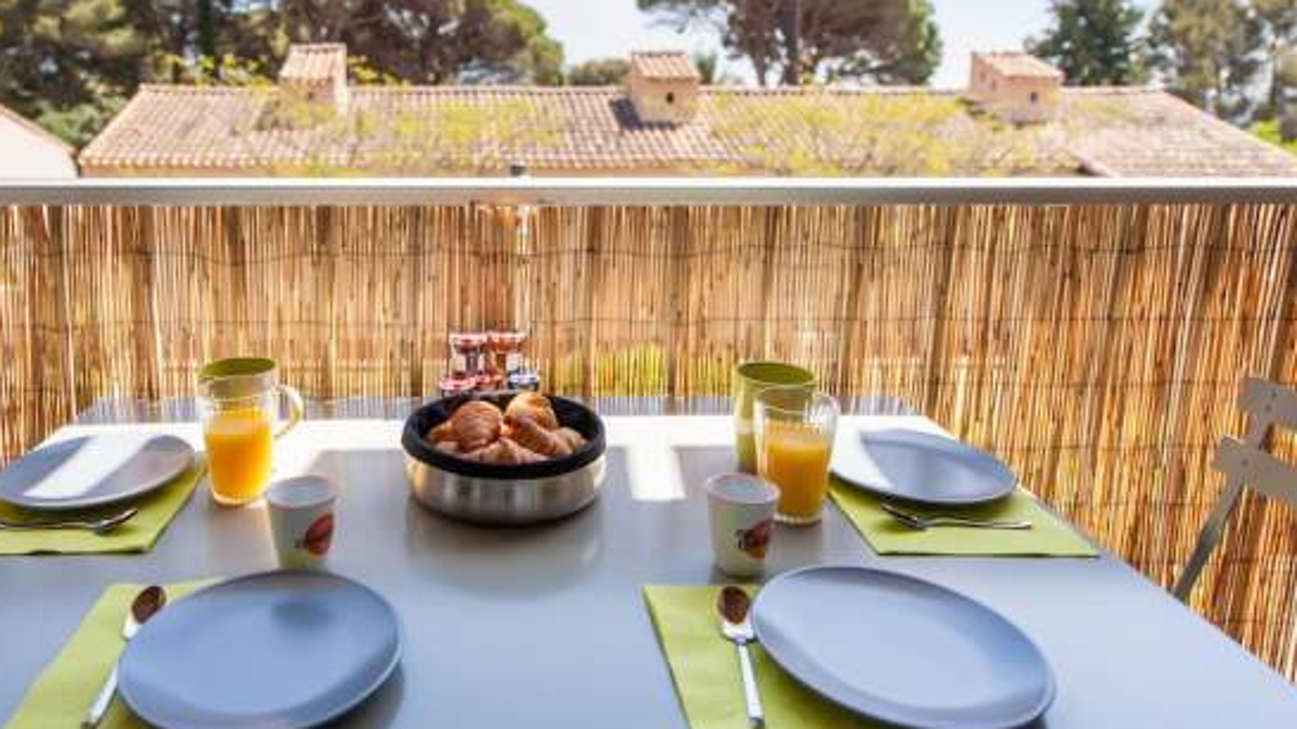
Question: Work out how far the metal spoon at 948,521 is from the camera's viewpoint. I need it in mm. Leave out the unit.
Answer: 1235

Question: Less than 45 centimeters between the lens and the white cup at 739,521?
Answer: no

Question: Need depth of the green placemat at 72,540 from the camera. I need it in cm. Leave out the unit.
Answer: 117.5

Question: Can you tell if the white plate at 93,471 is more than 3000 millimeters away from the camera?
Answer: no

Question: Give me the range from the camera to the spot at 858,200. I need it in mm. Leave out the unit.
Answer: 1806

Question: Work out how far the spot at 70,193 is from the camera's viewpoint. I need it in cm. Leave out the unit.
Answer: 173.0

